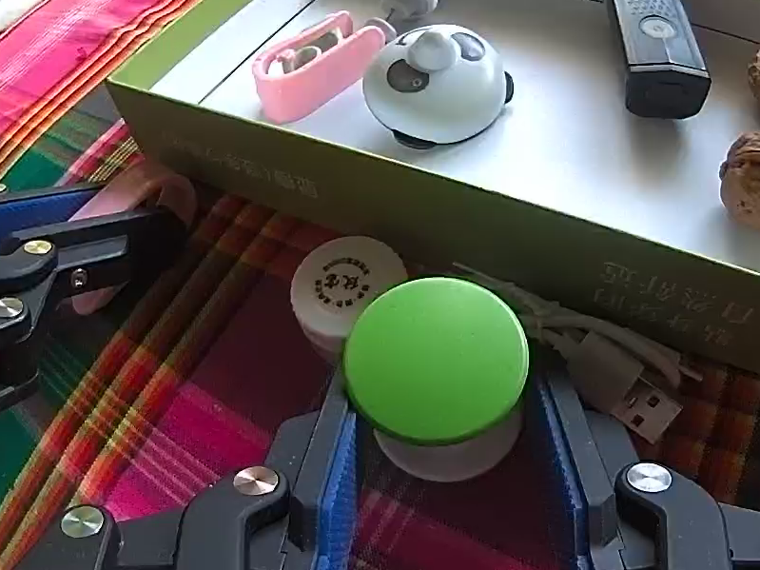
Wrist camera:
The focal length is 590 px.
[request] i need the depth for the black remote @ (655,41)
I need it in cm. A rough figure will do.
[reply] 17 centimetres
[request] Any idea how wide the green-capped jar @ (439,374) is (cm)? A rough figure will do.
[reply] 3 centimetres
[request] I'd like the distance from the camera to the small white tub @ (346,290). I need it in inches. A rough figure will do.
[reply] 5 inches
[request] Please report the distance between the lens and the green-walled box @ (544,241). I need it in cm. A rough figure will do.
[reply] 12 centimetres
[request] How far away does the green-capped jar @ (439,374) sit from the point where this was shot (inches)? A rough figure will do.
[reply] 4 inches
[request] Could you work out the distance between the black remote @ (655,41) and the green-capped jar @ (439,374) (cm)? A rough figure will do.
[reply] 13 centimetres
